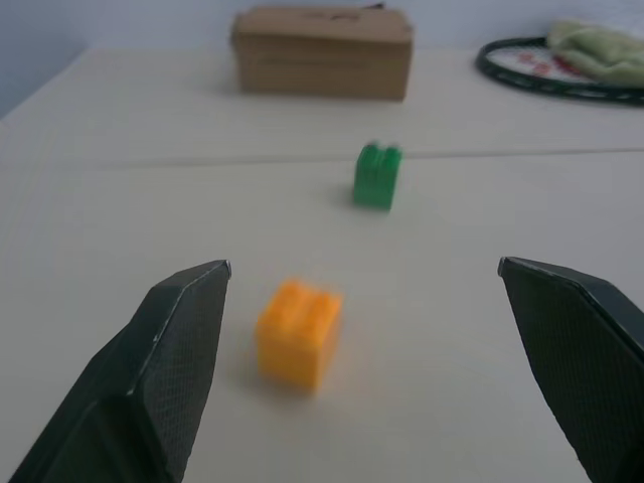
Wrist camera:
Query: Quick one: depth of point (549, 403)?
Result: about 0.077m
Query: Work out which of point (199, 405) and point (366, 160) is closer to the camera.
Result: point (199, 405)
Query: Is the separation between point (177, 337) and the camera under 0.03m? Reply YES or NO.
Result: NO
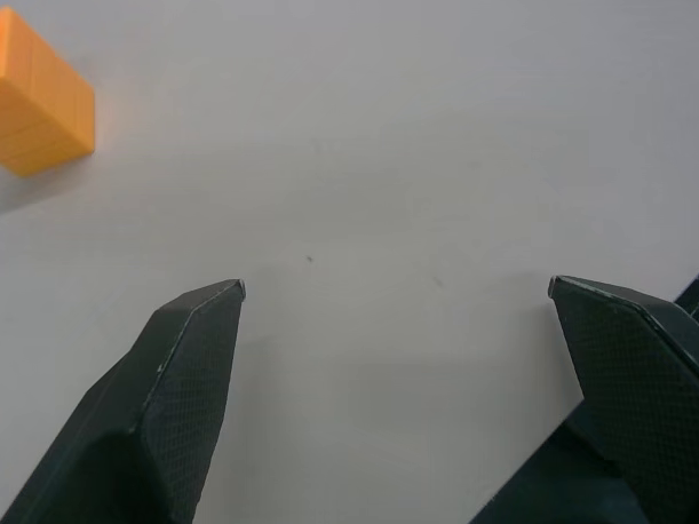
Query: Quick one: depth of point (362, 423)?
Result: about 0.099m
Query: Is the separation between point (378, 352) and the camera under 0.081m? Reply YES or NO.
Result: NO
